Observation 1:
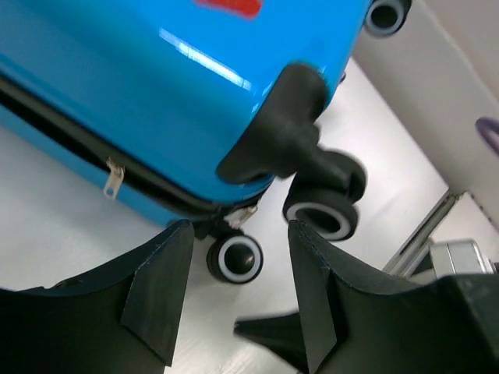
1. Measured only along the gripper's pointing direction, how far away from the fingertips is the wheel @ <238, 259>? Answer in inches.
2.5
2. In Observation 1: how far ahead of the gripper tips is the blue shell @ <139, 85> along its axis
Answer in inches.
2.9
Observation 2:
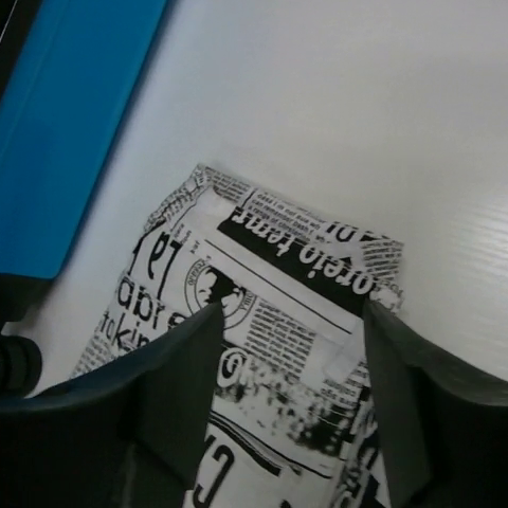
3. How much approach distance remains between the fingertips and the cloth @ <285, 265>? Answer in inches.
2.6
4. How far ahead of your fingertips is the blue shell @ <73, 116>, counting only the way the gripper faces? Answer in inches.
7.6
